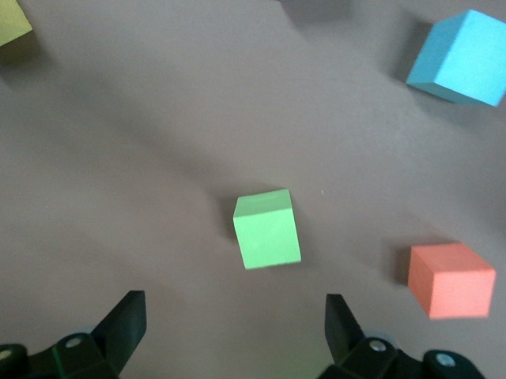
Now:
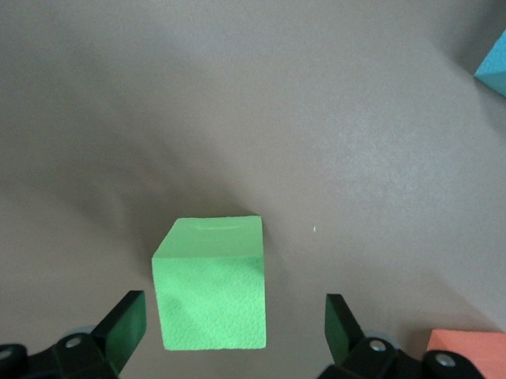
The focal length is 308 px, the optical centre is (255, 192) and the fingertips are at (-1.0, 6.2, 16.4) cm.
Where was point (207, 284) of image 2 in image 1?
[263, 228]
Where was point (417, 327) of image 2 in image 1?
[401, 245]
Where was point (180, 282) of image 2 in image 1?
[249, 228]
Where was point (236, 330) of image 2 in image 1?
[283, 252]
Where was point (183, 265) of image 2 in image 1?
[249, 219]
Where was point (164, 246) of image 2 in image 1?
[237, 211]
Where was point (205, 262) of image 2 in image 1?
[261, 216]
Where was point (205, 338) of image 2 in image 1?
[266, 258]
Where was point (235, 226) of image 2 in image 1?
[273, 196]
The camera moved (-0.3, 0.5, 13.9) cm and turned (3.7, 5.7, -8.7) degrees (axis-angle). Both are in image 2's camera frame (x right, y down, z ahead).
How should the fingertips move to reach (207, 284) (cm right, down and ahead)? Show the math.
In image 1: (263, 228)
Lens distortion: small
Corrected for the turn = (263, 228) rotated by (-3.7, -5.7, 8.7) degrees = (225, 247)
Disparity in y = 247 - 284 = -37 px
Pixels from centre = 247 - 192 = 55 px
Depth = (focal length · move down - pixels from centre · move ahead) / disparity = (308 · 0.5 - 55 · 13.9) / (-37) = (154 - 764.5) / (-37) = -610.5 / (-37) = 16.5 cm
Right of the camera = (x - centre x) · depth / focal length = (207 - 255) · 16.5 / 308 = -2.6 cm
Down from the camera = (y - centre y) · depth / focal length = (284 - 192) · 16.5 / 308 = 4.9 cm
From the fingertips = (right, down, depth) - fingertips = (-2.6, 4.9, 16.5) - (-1.0, 6.2, 16.4) = (-1.6, -1.3, 0.1) cm
Between the fingers? maybe
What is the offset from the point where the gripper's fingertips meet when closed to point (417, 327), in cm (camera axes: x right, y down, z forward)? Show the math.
In image 1: (401, 245)
Lens distortion: small
Corrected for the turn = (401, 245) rotated by (-3.7, -5.7, 8.7) degrees = (356, 282)
Disparity in x = 356 - 417 = -61 px
Pixels from centre = 356 - 255 = 101 px
Depth = (focal length · move right - pixels from centre · move ahead) / disparity = (308 · (-0.3) - 101 · 13.9) / (-61) = (-92.4 - 1403.9) / (-61) = -1496.3 / (-61) = 24.5 cm
Right of the camera ≈ 13.1 cm
Down from the camera ≈ 10.8 cm
From the fingertips = (right, down, depth) - fingertips = (13.1, 10.8, 24.5) - (-1.0, 6.2, 16.4) = (14.1, 4.6, 8.1) cm
Between the fingers? no
